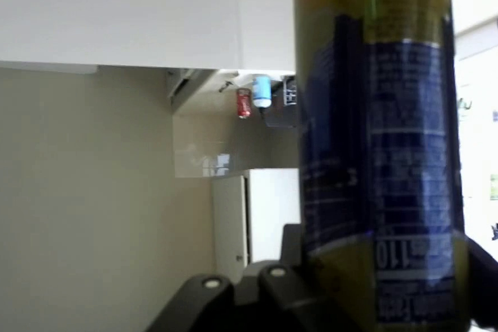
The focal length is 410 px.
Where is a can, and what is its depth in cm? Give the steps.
Pixel: (384, 242)
Edges: (300, 172), (459, 165)
Size in the image = √((459 − 300)² + (172 − 165)²) = 159 px
Actual size ≈ 5.0 cm
Depth = focal length × actual size / size in the image = 410 × 5.0 / 159 = 12.9 cm
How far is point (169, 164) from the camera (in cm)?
248.8
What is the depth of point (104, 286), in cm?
232.5
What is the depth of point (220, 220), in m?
2.34
